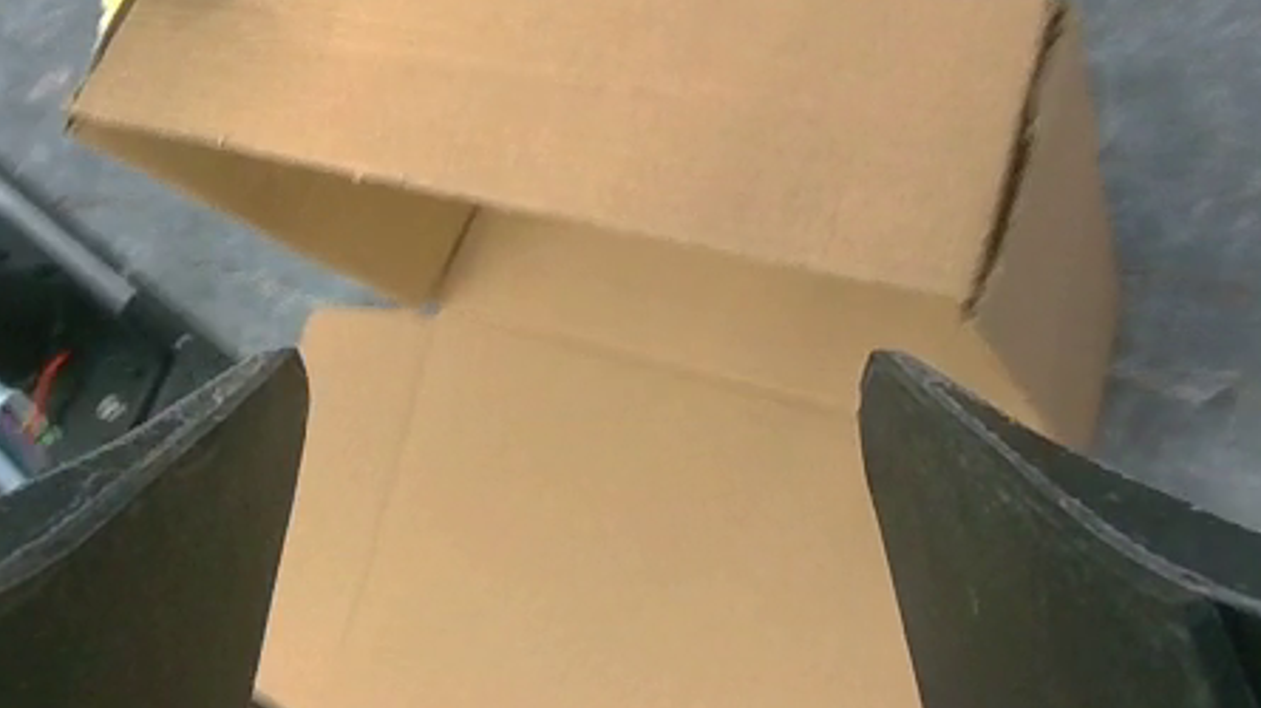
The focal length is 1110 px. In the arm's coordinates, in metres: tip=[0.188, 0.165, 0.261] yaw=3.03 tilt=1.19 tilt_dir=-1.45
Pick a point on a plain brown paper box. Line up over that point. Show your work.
Plain brown paper box: at (585, 635)
Spot straight below the gripper: (961, 457)
Error right in the image ≈ -0.139 m
Error up in the image ≈ -0.060 m
Image right, in the arm's axes = (cos(yaw), sin(yaw)) = (cos(3.03), sin(3.03)) = (-0.994, 0.111)
Image up, in the arm's axes = (-sin(yaw), cos(yaw)) = (-0.111, -0.994)
Move = error right · image right + error up · image up = -0.139 · (-0.994, 0.111) + (-0.060) · (-0.111, -0.994) = (0.145, 0.044) m
Goal = tip + move = (0.188, 0.165) + (0.145, 0.044) = (0.333, 0.209) m
Distance to move = √(0.145² + 0.044²) = 0.152 m
Lined up before moving (within 0.02 m)? 0.152 ≥ 0.02, so no
